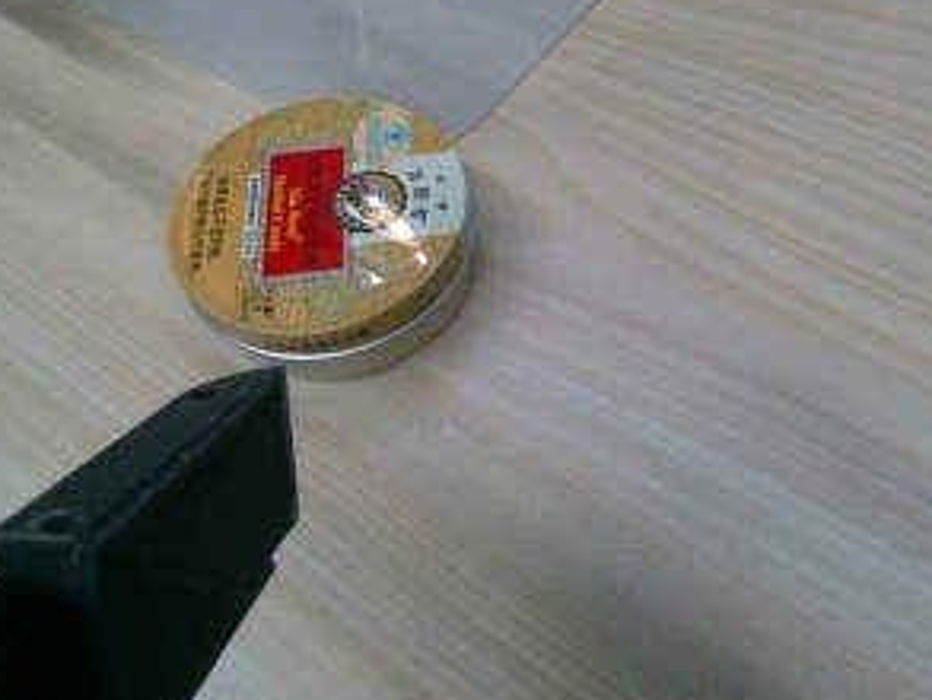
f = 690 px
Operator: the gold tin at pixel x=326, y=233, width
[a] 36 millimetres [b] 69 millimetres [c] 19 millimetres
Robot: b
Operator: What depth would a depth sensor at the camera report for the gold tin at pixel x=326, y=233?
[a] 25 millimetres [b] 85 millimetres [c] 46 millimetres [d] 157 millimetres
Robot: d
